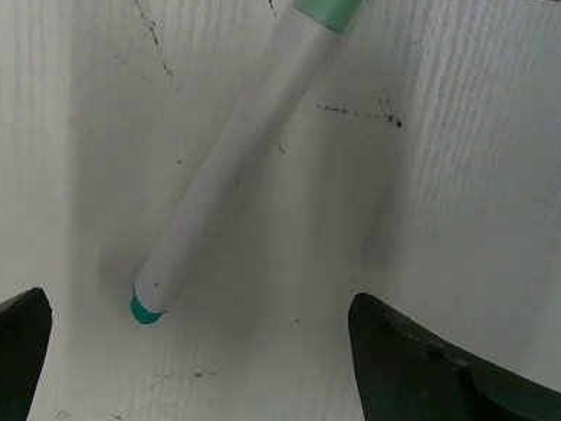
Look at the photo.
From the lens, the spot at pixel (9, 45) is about 140 millimeters away.
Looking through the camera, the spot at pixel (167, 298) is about 155 millimeters away.
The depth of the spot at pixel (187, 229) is 154 millimeters.
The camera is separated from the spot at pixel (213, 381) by 177 millimeters.
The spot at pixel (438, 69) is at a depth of 143 millimeters.
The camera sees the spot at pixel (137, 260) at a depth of 162 millimeters.
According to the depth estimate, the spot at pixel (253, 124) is 145 millimeters from the camera.
